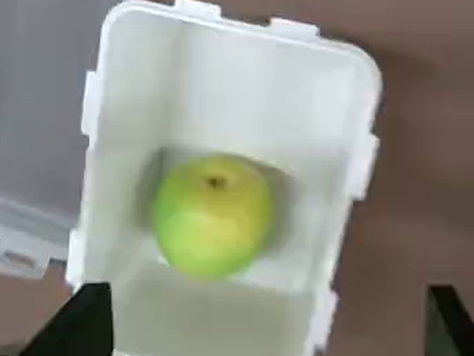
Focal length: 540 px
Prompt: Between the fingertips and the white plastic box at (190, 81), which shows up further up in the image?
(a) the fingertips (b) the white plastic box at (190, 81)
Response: b

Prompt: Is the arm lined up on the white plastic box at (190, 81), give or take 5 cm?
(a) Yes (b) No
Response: b

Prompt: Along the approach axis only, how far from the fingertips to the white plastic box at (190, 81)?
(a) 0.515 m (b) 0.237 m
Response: b

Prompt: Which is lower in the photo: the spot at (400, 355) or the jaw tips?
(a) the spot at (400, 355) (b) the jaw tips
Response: a

